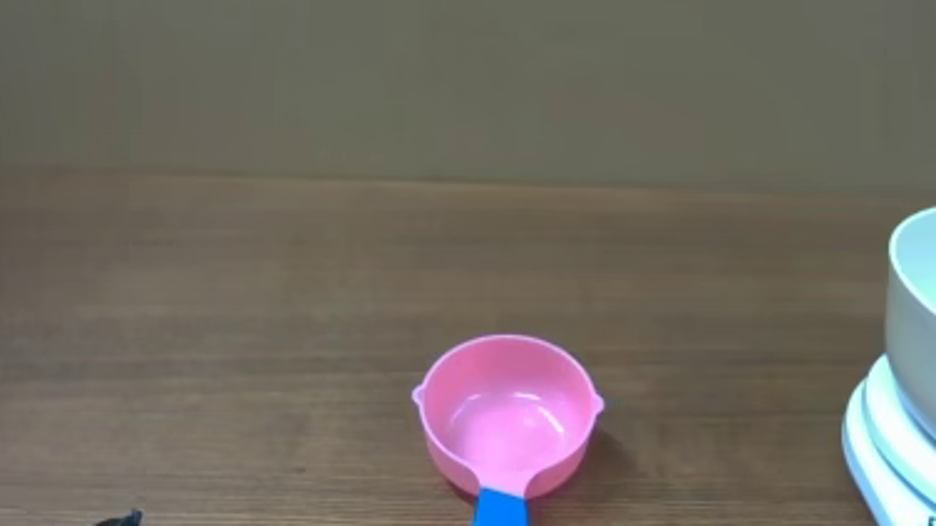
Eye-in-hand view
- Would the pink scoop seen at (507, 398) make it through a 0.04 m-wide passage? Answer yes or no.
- No
